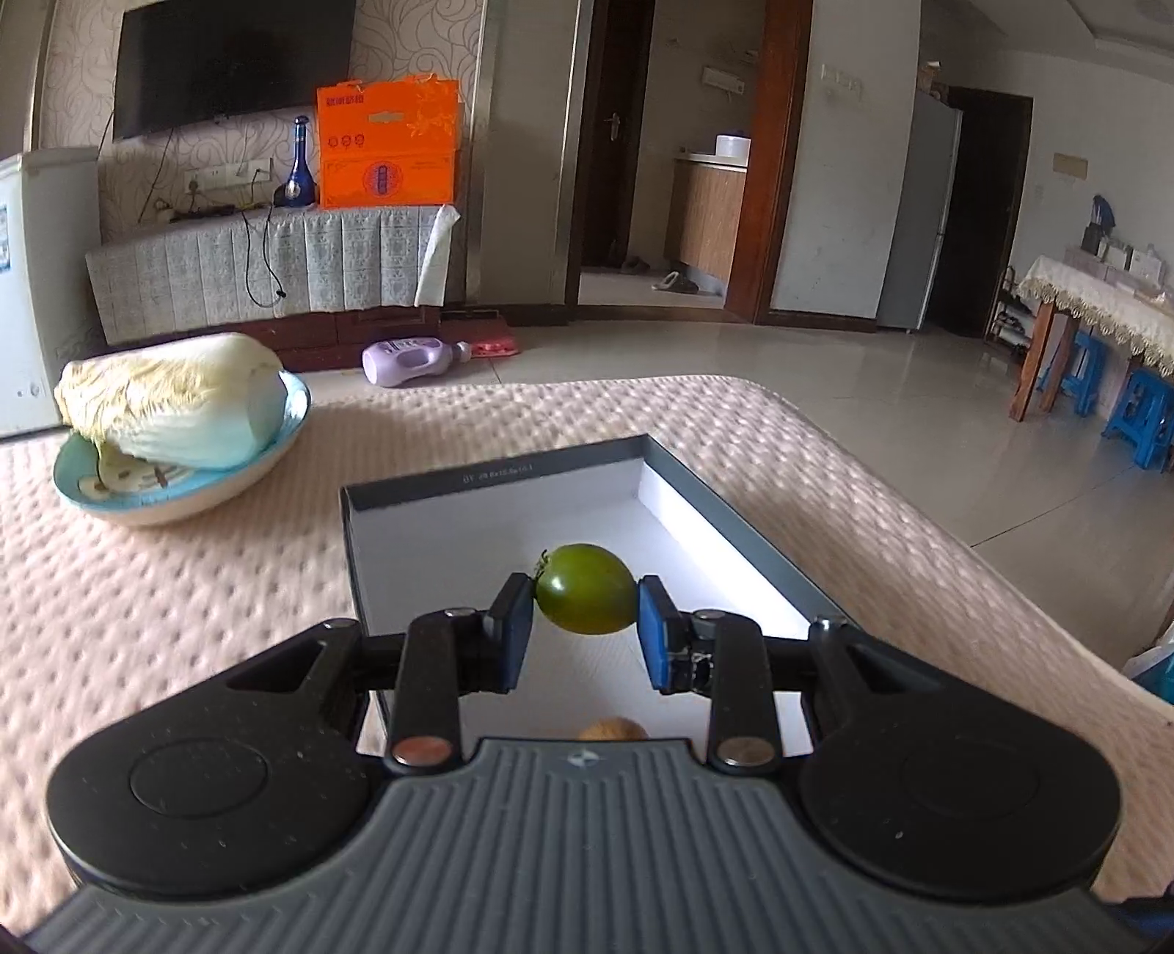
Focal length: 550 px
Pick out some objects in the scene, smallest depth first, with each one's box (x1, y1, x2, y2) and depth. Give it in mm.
- brown round object: [577, 717, 649, 741]; 168 mm
- orange gift box: [317, 75, 460, 208]; 1268 mm
- blue glass bottle: [274, 115, 317, 207]; 1439 mm
- purple plastic bottle: [362, 338, 472, 387]; 1466 mm
- gray refrigerator: [877, 90, 962, 330]; 2456 mm

